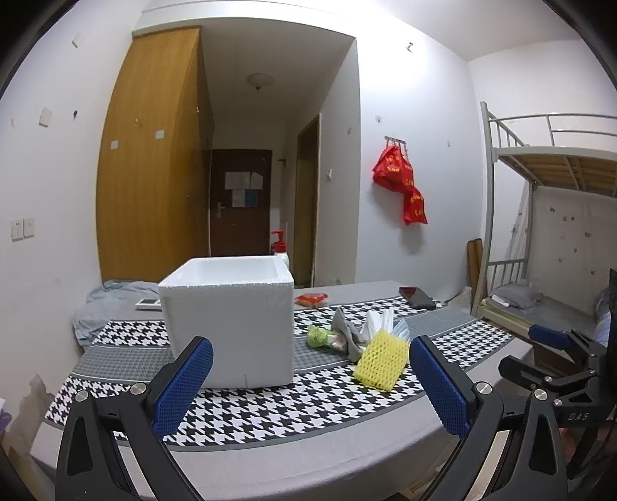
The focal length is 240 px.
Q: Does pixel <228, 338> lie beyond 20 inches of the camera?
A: No.
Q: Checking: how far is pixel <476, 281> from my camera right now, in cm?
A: 203.6 centimetres.
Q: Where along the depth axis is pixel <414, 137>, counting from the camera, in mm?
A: 1581 millimetres.
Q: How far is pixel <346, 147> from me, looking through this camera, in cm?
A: 167.1 centimetres.
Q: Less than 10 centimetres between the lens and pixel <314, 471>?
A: No.
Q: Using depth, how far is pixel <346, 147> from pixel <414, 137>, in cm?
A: 58.7 centimetres.
